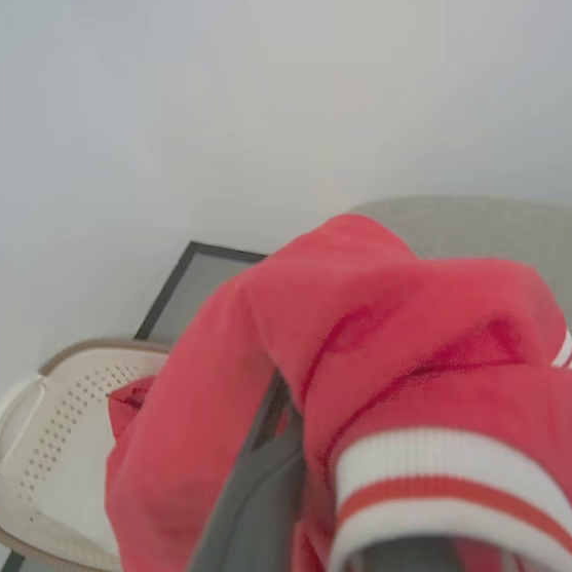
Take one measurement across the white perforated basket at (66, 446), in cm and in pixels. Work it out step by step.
Real size: about 26.3 cm
Endpoints: (44, 560), (87, 342)
Apparent size = sqrt((87 - 44)^2 + (560 - 342)^2) = 222 px
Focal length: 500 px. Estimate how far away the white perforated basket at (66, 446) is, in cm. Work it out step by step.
Depth = focal length * real size / apparent size = 500 * 26.3 / 222 = 59.2 cm
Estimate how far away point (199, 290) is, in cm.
84.0
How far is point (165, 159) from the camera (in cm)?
72.8
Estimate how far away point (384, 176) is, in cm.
60.7
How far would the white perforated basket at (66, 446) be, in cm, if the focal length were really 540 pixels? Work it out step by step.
Depth = focal length * real size / apparent size = 540 * 26.3 / 222 = 64.0 cm
